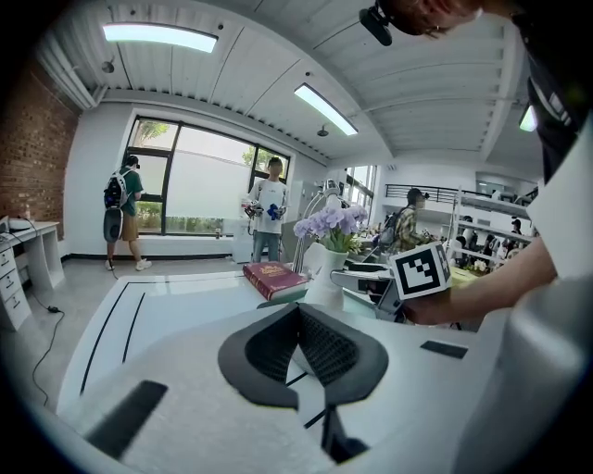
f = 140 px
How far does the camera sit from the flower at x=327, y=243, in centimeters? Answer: 32.3 centimeters
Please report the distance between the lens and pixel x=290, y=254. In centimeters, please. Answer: 275.9 centimeters
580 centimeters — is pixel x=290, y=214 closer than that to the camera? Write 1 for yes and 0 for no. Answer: 1
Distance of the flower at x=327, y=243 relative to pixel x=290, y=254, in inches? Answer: 97.2 inches
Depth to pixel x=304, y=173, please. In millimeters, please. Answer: 3498 millimeters
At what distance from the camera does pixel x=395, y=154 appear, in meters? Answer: 2.461 meters
